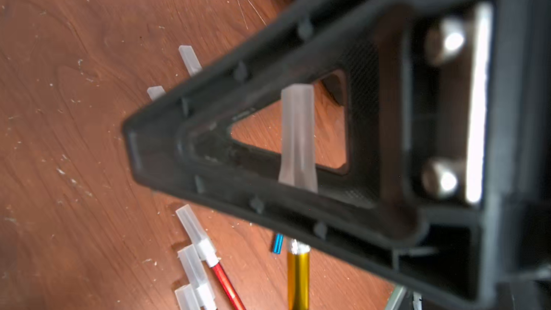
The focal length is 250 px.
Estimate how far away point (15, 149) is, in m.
0.146
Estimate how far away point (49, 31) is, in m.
0.171
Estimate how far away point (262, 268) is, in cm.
22.2
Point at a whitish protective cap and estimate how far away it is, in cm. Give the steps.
Location: (199, 237)
Opposite edges: (181, 206), (214, 265)
Apparent size = sqrt((214 - 181)**2 + (265 - 206)**2) = 68 px
Physical size ~ 4.7 cm
Depth = focal length * physical size / apparent size = 250 * 4.7 / 68 = 17.3 cm
